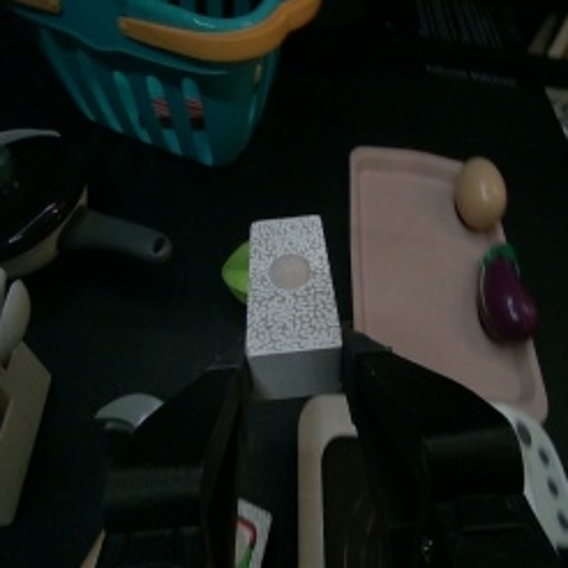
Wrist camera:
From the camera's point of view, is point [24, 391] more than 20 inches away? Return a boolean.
false
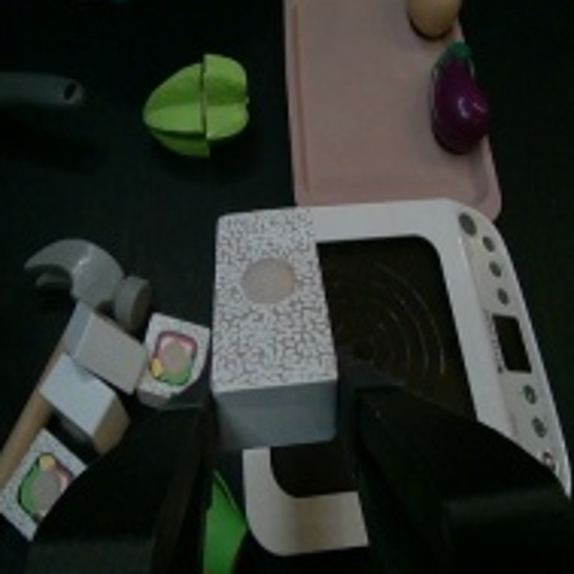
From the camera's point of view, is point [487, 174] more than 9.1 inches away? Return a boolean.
true
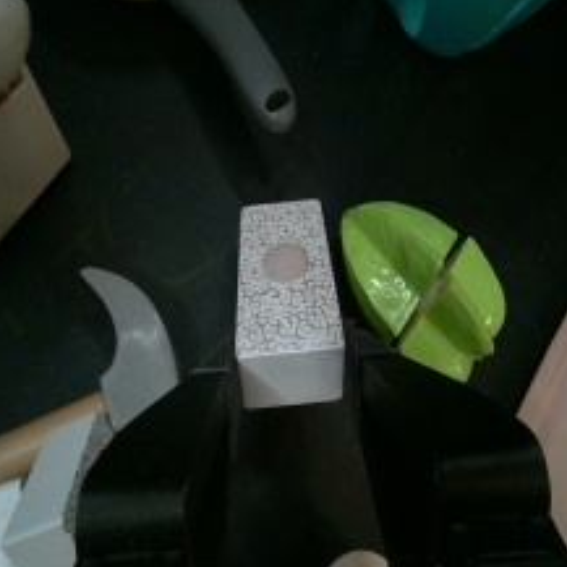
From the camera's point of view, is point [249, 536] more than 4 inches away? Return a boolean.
true
